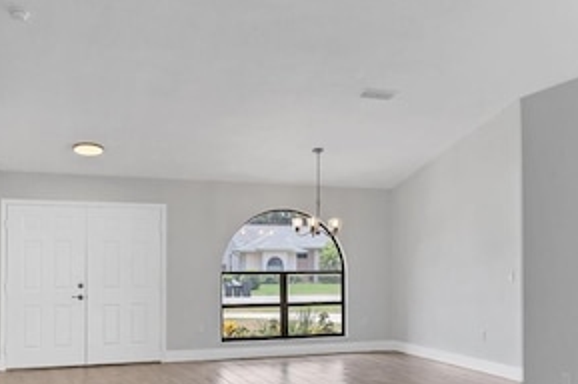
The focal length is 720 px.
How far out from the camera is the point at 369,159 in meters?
9.20

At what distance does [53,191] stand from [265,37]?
4.39 m

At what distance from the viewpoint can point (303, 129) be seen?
8.07 meters

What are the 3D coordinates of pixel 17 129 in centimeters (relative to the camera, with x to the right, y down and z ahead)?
(-274, -62, 773)

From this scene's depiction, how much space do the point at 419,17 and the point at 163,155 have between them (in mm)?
4076

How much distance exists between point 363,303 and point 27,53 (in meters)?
5.92

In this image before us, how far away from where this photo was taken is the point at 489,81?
6.92 meters

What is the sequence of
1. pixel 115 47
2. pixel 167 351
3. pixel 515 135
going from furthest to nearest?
pixel 167 351 > pixel 515 135 > pixel 115 47

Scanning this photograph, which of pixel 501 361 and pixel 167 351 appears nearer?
pixel 501 361

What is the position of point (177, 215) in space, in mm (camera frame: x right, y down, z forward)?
(-1441, 318, 9641)

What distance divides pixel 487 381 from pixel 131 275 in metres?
4.66

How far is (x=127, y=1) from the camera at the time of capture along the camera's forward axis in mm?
5341

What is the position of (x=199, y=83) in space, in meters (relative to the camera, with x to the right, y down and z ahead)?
(-0.80, -0.99, 6.83)

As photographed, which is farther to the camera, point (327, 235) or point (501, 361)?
point (327, 235)

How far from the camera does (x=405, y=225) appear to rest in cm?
1012

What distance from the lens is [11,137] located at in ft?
26.1

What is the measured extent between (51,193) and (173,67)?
3.49 meters

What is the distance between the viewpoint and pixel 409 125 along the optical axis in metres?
8.07

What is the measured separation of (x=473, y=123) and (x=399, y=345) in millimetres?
3673

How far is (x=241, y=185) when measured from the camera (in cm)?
994

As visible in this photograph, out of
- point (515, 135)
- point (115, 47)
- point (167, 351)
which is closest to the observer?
point (115, 47)

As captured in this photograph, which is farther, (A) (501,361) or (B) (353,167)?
(B) (353,167)

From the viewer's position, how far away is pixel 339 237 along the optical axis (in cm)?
1031
